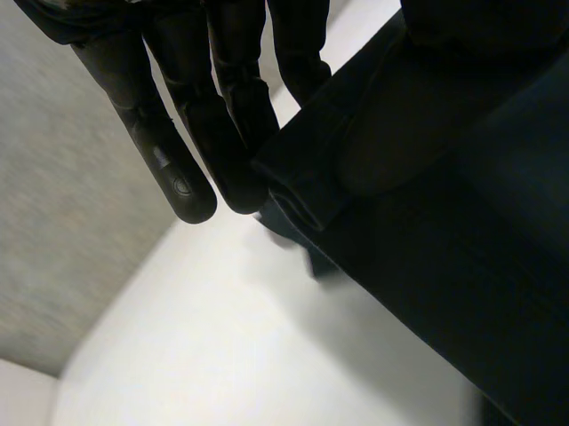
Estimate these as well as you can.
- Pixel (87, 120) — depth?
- 59 centimetres
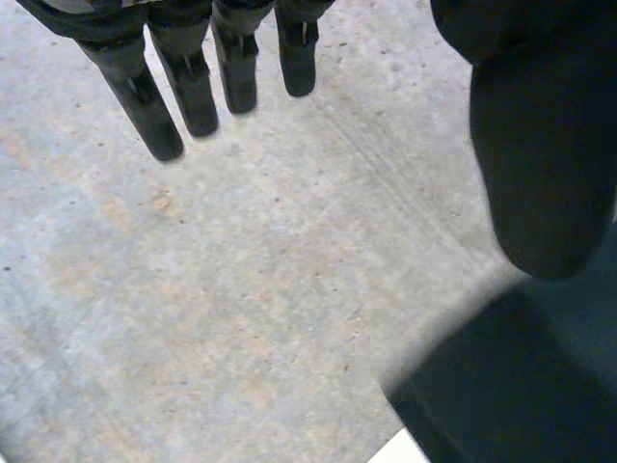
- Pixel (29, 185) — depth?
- 48 centimetres
